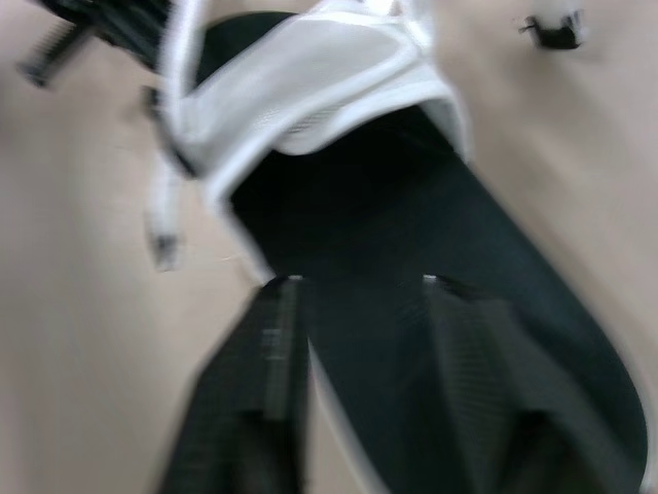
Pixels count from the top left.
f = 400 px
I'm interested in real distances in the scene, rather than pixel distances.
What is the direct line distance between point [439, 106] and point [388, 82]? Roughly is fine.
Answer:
Point [439, 106] and point [388, 82] are 31 millimeters apart.
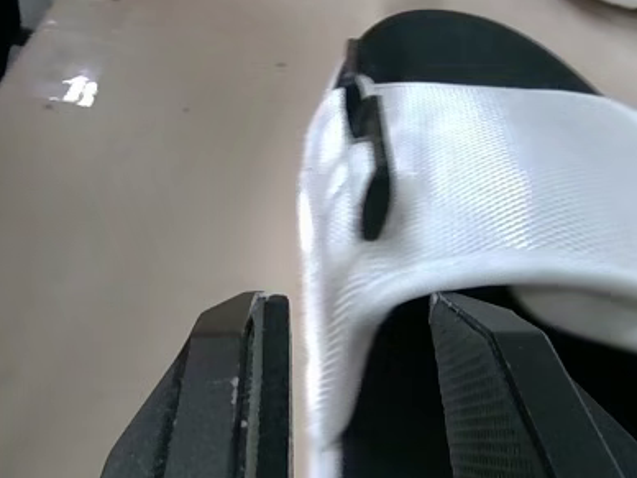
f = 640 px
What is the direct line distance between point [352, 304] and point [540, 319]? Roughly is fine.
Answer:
Point [352, 304] and point [540, 319] are 33 millimeters apart.
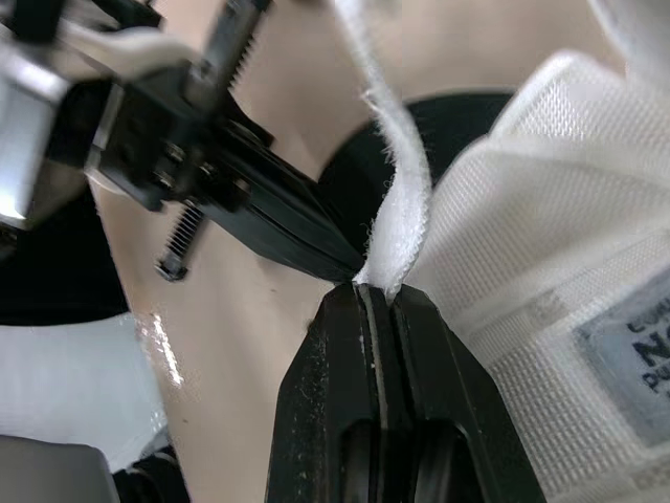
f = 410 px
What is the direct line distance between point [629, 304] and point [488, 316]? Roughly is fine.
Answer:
Point [629, 304] and point [488, 316] are 29 millimeters apart.
